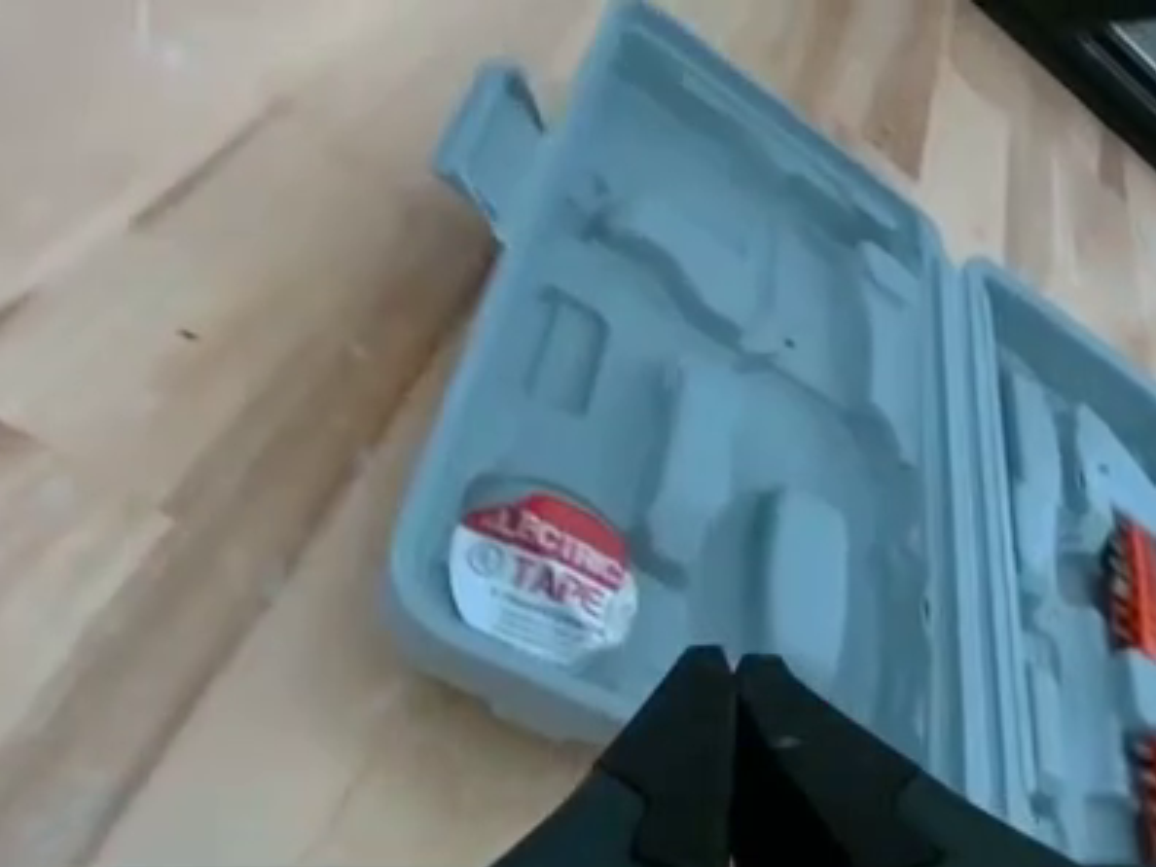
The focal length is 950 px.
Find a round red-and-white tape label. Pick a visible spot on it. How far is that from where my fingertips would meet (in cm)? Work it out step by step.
Where the fingertips would meet: at (737, 699), depth ≈ 11.0 cm
Round red-and-white tape label: at (544, 564), depth ≈ 16.8 cm
Ahead = object depth - fingertip depth = 16.8 - 11.0 = 5.8 cm
Right of the fingertips ≈ -2.9 cm
Down from the fingertips ≈ -1.4 cm
Distance = √(ahead² + right² + down²) = √(5.8² + (-2.9)² + (-1.4)²) = 6.6 cm
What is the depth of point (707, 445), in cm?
20.8
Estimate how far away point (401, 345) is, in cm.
19.2
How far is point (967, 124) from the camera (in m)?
0.421
